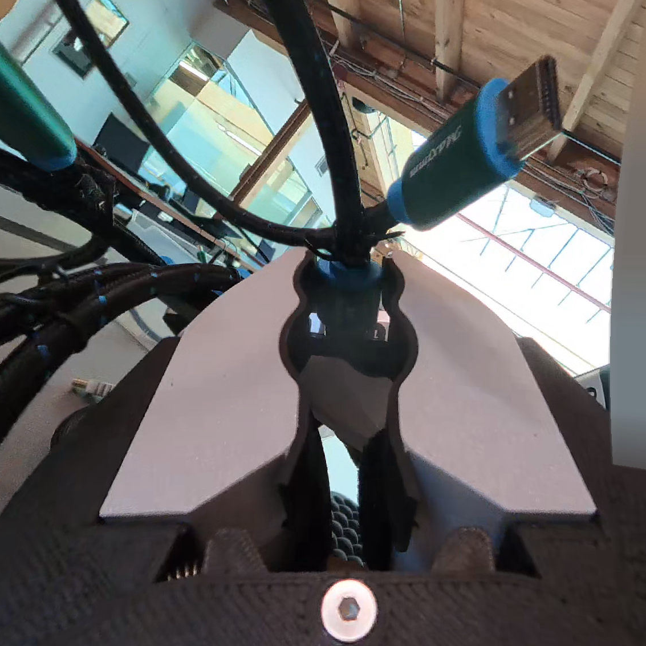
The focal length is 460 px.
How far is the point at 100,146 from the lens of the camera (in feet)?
9.576

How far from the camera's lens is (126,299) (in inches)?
3.82

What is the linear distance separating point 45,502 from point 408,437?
2.09 inches

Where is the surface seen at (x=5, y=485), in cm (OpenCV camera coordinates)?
(-13.3, 6.8, 20.9)

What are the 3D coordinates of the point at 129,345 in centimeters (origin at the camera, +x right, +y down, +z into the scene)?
(-18.0, 1.9, 45.1)

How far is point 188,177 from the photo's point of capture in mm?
146

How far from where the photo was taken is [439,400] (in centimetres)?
7.9

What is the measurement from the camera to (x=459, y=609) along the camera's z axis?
5.0 centimetres

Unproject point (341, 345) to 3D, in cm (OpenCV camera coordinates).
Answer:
(0.7, 0.7, 14.7)

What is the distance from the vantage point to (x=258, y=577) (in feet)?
0.182

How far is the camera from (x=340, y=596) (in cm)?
5.3

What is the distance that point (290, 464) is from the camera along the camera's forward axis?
0.072m

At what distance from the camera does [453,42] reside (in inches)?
149.03

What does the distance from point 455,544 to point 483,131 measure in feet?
0.198
